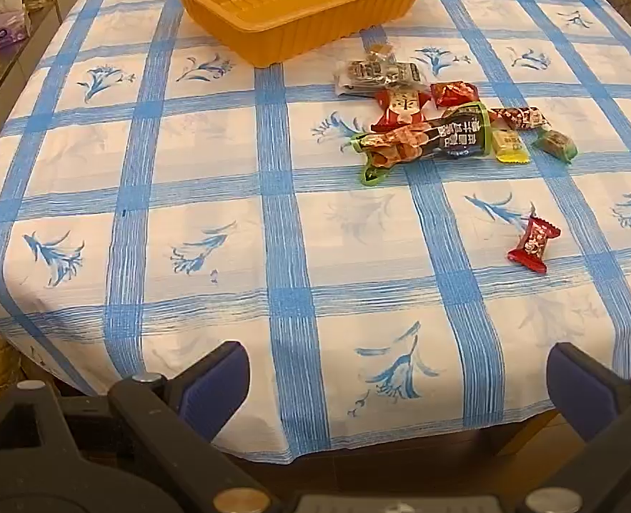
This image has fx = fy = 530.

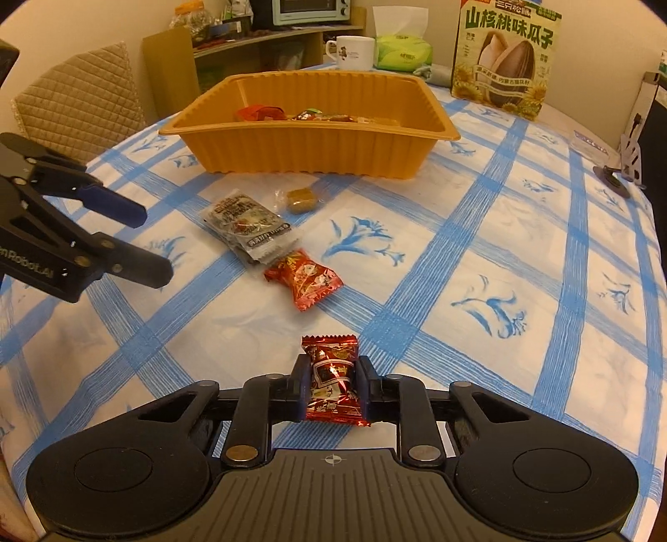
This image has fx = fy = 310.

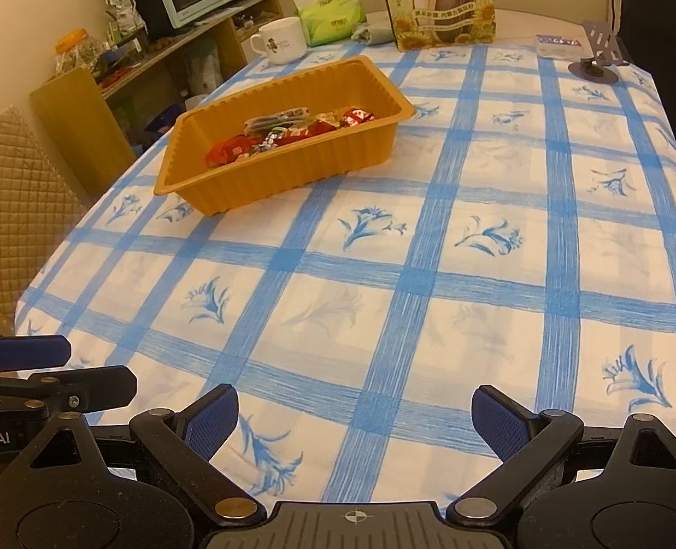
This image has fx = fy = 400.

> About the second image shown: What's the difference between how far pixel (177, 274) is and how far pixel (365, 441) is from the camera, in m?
approx. 0.066 m
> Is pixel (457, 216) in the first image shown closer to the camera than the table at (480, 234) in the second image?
no
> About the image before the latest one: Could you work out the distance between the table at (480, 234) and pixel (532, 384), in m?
approx. 0.134 m
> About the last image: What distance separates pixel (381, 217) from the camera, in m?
approx. 0.375 m
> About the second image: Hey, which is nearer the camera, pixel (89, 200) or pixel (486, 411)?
pixel (486, 411)
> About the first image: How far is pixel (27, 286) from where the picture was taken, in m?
approx. 0.357 m
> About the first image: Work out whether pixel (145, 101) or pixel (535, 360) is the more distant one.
pixel (145, 101)
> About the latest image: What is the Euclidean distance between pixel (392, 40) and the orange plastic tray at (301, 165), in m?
approx. 0.477 m
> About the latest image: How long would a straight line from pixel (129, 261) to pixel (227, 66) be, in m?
approx. 1.186 m
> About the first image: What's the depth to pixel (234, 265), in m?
approx. 0.368 m
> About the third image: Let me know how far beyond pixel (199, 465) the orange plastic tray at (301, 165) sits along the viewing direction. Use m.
approx. 0.339 m
